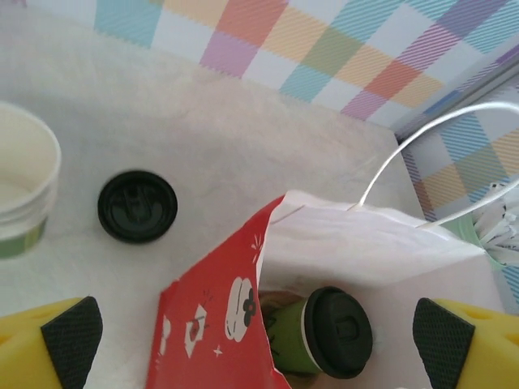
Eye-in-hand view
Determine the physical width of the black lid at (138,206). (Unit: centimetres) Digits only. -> 9
